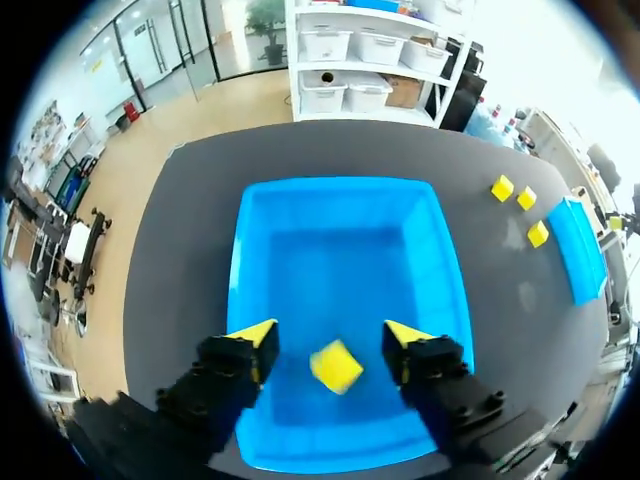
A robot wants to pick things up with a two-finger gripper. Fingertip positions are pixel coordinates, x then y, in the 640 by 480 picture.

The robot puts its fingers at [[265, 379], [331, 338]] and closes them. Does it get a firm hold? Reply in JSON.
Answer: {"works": false, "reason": "slips"}

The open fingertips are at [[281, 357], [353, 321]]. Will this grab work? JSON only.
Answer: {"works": false, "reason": "slips"}

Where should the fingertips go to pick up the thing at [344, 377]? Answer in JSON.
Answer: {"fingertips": [[311, 382], [357, 345]]}

